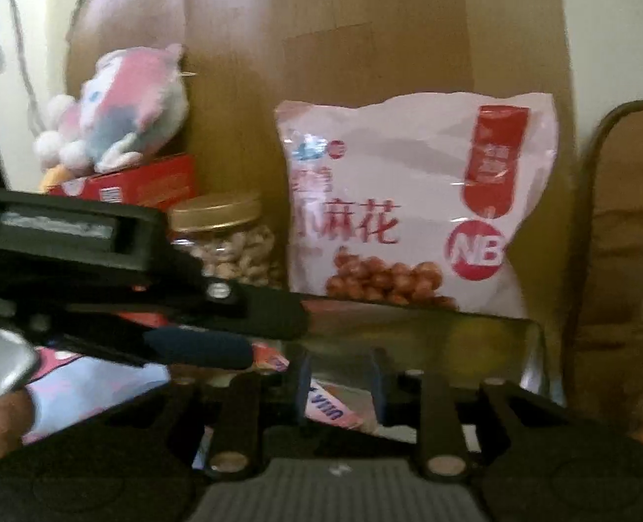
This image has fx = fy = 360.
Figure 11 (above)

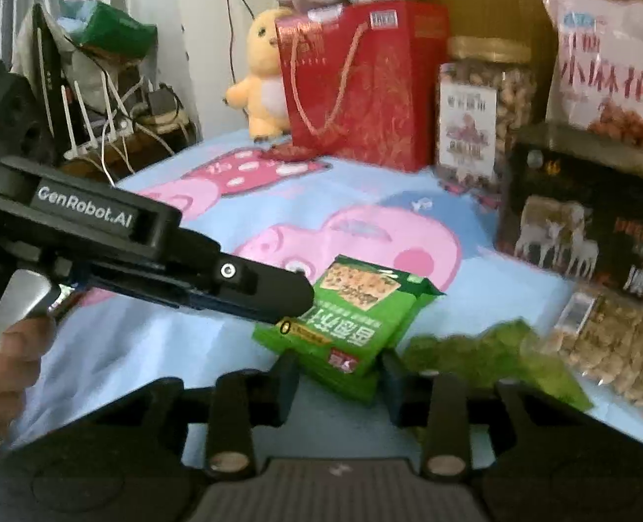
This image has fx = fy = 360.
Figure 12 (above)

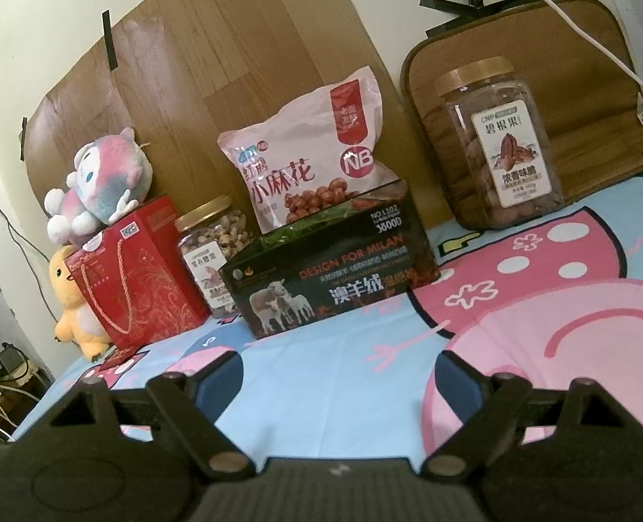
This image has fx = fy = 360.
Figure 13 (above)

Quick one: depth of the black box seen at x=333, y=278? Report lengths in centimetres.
approximately 33.1 centimeters
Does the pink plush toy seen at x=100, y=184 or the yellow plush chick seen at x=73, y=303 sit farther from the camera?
the yellow plush chick
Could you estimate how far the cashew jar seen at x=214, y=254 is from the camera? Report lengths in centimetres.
approximately 46.3 centimeters
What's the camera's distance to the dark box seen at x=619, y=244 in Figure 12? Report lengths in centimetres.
approximately 16.5 centimeters
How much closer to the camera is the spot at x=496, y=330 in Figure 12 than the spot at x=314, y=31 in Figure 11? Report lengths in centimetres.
12.6 centimeters
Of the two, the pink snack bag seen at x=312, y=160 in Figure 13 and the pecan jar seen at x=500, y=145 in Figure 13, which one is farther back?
the pink snack bag
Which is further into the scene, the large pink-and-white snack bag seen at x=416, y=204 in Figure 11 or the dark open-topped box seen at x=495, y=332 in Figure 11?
the large pink-and-white snack bag
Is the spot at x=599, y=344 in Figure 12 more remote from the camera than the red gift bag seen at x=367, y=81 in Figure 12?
no
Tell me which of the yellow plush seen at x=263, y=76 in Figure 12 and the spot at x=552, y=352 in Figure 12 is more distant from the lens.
the yellow plush seen at x=263, y=76 in Figure 12
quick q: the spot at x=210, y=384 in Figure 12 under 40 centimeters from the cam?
yes
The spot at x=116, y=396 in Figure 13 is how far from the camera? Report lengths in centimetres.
approximately 7.7 centimeters
